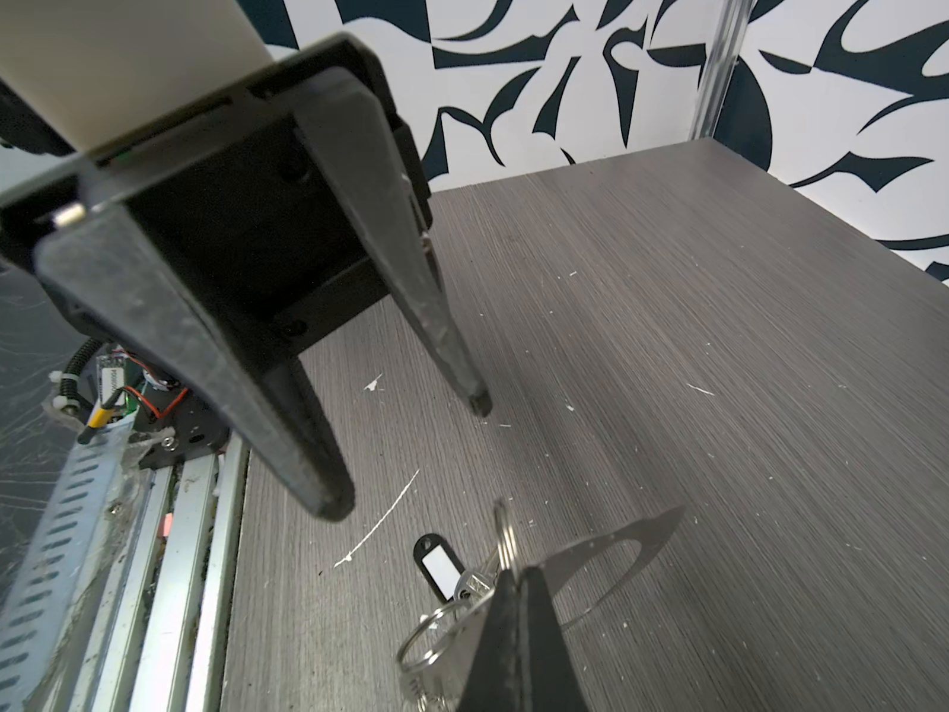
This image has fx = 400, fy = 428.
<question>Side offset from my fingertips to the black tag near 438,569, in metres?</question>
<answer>The horizontal offset in the image from the tool tip to the black tag near 438,569 is 0.059 metres left.</answer>
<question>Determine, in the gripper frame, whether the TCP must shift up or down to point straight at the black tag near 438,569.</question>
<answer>To aim directly at the black tag near 438,569, the end effector must shift, in its own frame, down.</answer>
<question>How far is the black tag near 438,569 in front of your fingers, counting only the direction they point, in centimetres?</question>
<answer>The fingertips would come level with the black tag near 438,569 after a forward move of 11.5 centimetres.</answer>
